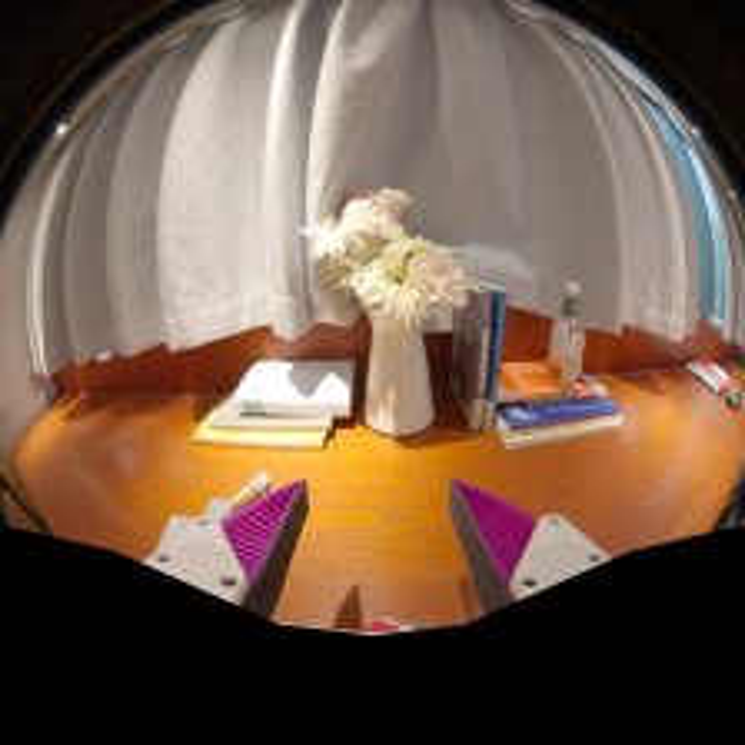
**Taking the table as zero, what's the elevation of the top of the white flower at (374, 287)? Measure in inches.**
10.7 inches

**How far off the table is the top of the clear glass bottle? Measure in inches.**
9.7 inches

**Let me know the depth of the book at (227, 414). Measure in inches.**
20.9 inches

